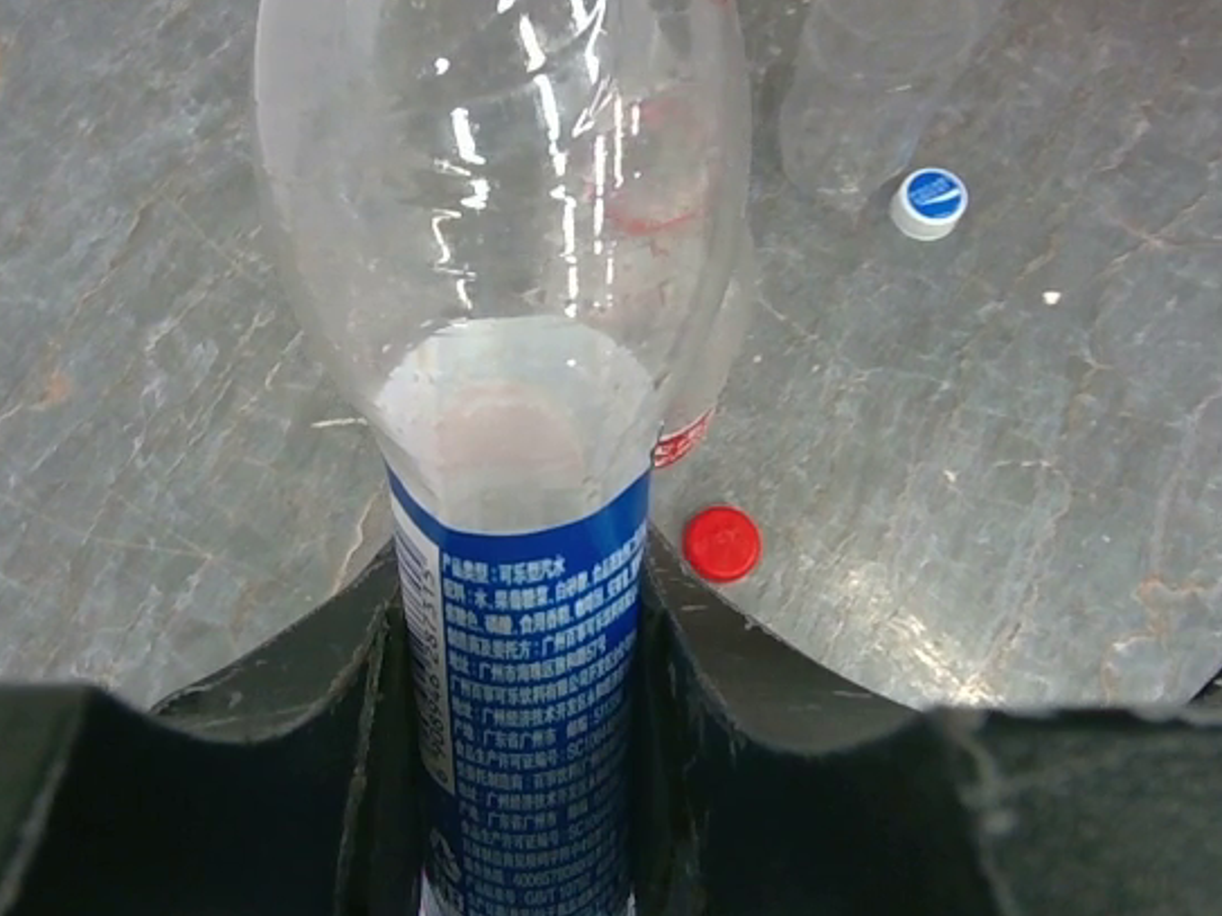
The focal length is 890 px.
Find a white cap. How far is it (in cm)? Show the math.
Position in the image: (930, 201)
Opposite edges: (892, 204), (966, 204)
Size in pixels = 966 - 892 = 74 px
True size: about 3.3 cm
Distance = focal length * true size / size in pixels = 890 * 3.3 / 74 = 39.7 cm
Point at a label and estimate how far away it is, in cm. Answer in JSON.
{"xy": [525, 617], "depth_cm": 8.7}
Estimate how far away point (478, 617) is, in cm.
8.8
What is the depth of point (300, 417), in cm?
41.2
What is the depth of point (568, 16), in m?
0.08
